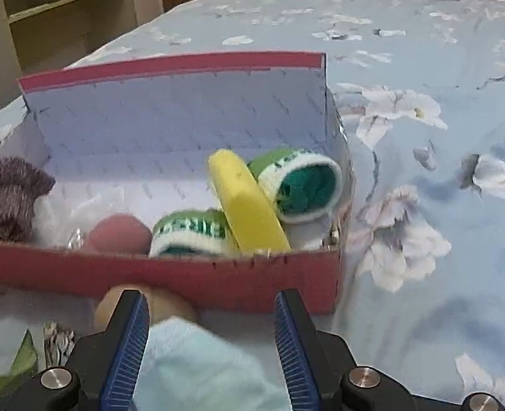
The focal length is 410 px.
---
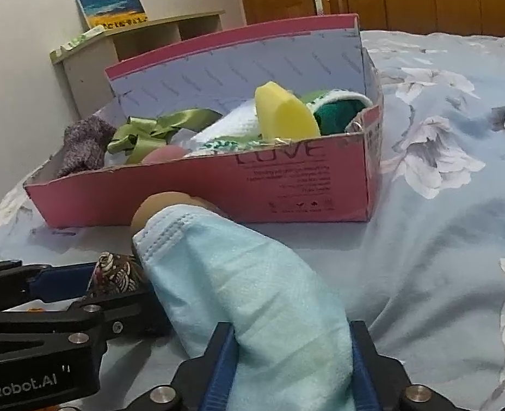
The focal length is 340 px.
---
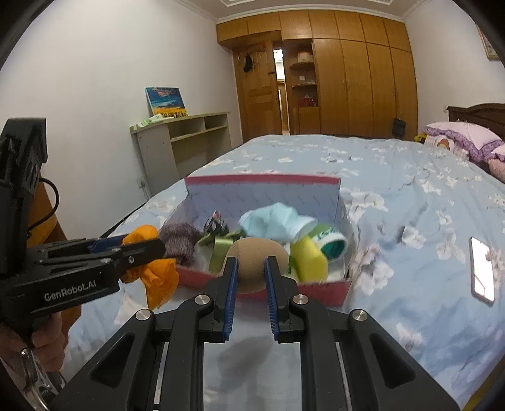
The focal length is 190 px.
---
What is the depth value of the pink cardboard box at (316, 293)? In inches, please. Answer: Its depth is about 7 inches.
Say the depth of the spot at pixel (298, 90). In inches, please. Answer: 109 inches, roughly.
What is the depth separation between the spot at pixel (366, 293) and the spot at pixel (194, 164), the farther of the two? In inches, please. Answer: About 79 inches.
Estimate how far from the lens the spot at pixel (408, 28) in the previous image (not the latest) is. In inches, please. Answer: It's 93 inches away.
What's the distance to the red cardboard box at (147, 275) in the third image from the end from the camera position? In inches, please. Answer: Its depth is about 8 inches.
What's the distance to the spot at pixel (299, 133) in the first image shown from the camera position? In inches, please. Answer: Roughly 13 inches.
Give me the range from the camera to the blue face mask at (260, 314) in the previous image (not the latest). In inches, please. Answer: 4 inches from the camera.
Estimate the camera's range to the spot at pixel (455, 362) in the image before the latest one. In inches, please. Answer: About 3 inches from the camera.
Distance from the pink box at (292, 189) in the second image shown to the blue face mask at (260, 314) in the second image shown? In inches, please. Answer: Roughly 3 inches.
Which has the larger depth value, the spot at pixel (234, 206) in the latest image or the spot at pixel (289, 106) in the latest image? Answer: It's the spot at pixel (289, 106) in the latest image.
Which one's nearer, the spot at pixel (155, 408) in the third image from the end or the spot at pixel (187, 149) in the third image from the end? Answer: Looks like the spot at pixel (155, 408) in the third image from the end.
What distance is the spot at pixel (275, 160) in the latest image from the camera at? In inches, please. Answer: It's about 28 inches away.
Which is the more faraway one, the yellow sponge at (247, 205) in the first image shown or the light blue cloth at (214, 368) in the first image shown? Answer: the yellow sponge
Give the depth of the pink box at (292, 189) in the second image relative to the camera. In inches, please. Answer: Around 7 inches.
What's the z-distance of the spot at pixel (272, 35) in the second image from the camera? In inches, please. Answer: 11 inches, roughly.
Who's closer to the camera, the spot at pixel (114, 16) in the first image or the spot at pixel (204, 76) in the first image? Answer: Closer: the spot at pixel (204, 76) in the first image
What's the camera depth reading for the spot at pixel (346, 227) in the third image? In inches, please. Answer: It's roughly 10 inches from the lens.
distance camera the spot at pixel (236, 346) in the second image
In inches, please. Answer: About 4 inches from the camera.
